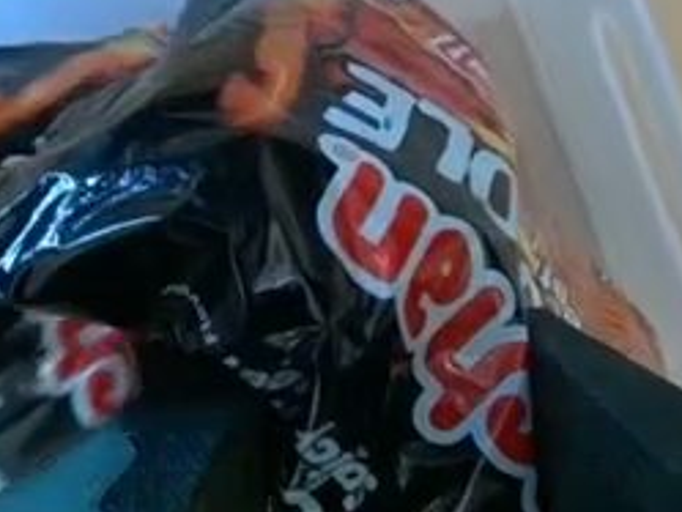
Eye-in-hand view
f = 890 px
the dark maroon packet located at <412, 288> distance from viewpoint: 8.6 centimeters.
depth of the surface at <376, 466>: 8.8 centimeters.
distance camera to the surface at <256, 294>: 8.3 centimeters.
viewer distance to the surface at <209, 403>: 7.9 centimeters.
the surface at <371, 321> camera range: 8.5 centimeters.
